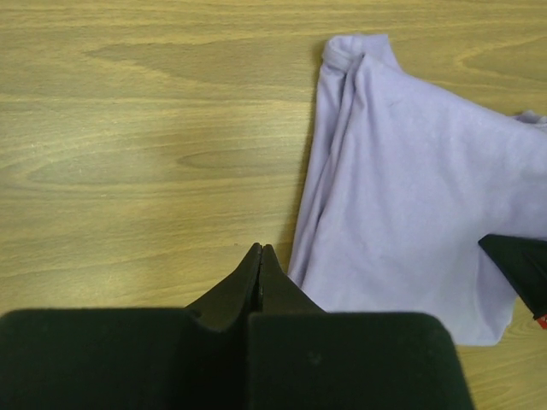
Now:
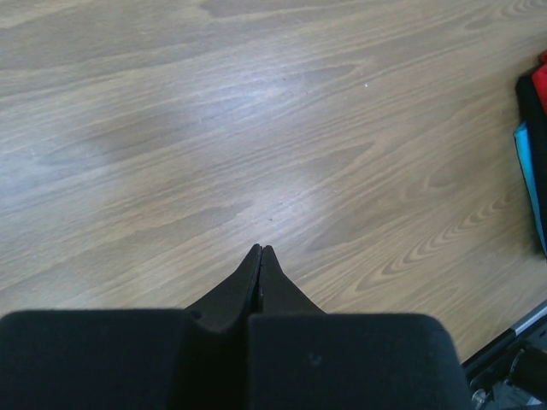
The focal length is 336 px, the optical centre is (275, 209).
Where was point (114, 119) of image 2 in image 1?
[253, 138]
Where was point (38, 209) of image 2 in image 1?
[164, 200]
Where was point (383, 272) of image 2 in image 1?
hidden
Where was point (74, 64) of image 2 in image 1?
[237, 83]
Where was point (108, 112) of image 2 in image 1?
[249, 130]
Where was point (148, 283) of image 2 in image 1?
hidden
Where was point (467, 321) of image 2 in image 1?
out of view
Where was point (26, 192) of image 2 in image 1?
[161, 182]
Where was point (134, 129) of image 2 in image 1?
[266, 151]
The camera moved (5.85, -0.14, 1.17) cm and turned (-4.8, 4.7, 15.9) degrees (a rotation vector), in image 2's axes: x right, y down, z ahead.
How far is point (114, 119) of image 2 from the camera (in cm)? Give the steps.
Match in image 1: (253, 138)
Lens distortion: small
Without the rotation = (253, 138) rotated by (4.8, -4.7, -15.9) degrees = (201, 120)
Disparity in x = 201 - 114 = 87 px
Pixels from centre = 201 - 275 = -74 px
Depth = (focal length * move right - pixels from centre * move ahead) / disparity = (336 * 5.85 - (-74) * 1.17) / 87 = (1965.6 - (-86.58)) / 87 = 2052.18 / 87 = 23.6 cm
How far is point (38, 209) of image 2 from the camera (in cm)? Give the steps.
Match in image 1: (164, 200)
Lens distortion: small
Without the rotation = (164, 200) rotated by (4.8, -4.7, -15.9) degrees = (131, 207)
Disparity in x = 131 - 38 = 93 px
Pixels from centre = 131 - 275 = -144 px
Depth = (focal length * move right - pixels from centre * move ahead) / disparity = (336 * 5.85 - (-144) * 1.17) / 93 = (1965.6 - (-168.48)) / 93 = 2134.08 / 93 = 22.9 cm
